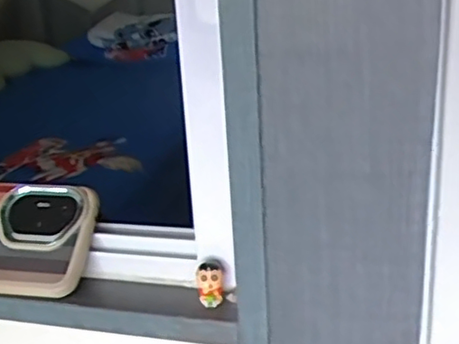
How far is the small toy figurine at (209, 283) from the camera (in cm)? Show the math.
Edges: (210, 258), (210, 308)
Real size ≈ 3.0 cm
Size in the image = 308 - 258 = 50 px
Focal length ≈ 620 px
Distance from the camera = focal length × real size / size in the image = 620 × 3.0 / 50 = 37.2 cm
